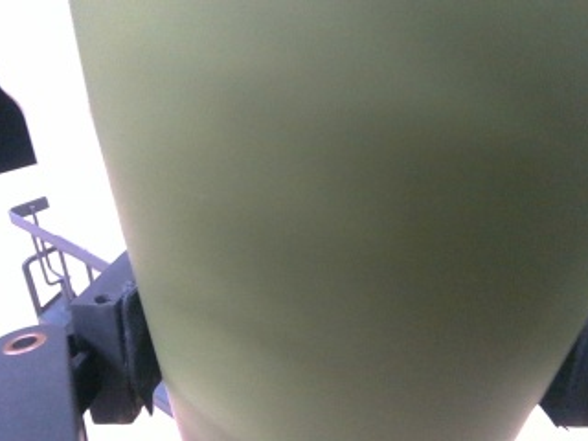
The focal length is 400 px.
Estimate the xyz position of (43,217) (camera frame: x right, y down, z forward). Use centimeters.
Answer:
(-17.8, -0.2, 28.1)

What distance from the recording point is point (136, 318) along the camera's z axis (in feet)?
0.24

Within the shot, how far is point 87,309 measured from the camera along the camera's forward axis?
67mm

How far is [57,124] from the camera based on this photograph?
0.654ft

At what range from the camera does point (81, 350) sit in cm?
6.9

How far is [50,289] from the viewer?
313 mm

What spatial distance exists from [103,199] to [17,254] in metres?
0.23

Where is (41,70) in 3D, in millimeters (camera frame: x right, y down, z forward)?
(-117, -70, 184)

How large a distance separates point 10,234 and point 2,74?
0.28 meters

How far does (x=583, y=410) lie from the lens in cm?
7.2

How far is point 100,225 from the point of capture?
23.4cm

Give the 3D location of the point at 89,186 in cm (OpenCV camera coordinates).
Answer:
(-11.4, -1.9, 22.0)

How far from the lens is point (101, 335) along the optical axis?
68 mm

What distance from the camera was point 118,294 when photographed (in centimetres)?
7.0
